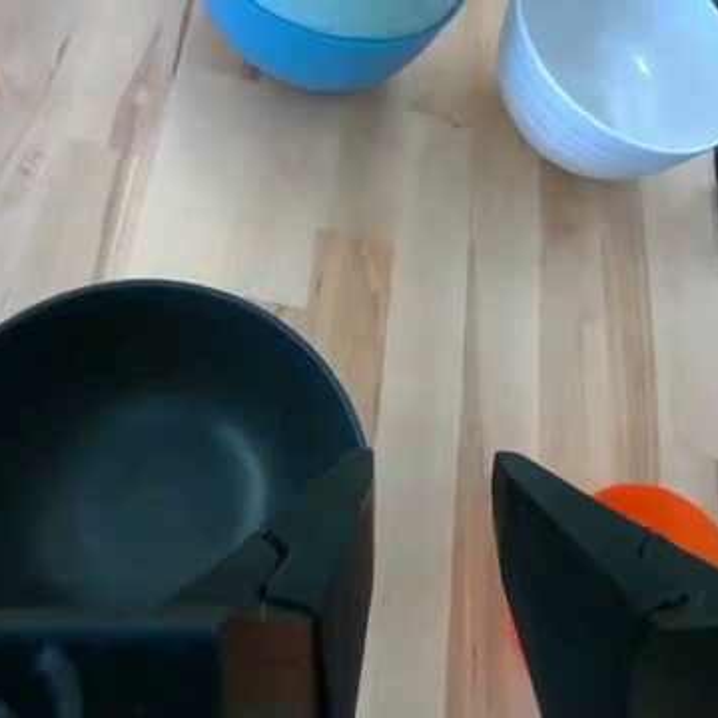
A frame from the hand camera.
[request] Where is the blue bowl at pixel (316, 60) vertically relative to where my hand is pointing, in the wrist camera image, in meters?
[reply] Up 0.088 meters.
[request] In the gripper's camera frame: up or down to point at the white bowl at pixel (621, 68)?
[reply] Up.
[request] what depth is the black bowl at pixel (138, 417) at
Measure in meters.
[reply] 0.262 meters.
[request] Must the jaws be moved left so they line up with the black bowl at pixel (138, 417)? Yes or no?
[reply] Yes.
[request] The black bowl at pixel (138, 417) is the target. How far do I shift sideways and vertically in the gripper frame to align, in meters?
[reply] Left 0.107 meters, then down 0.054 meters.
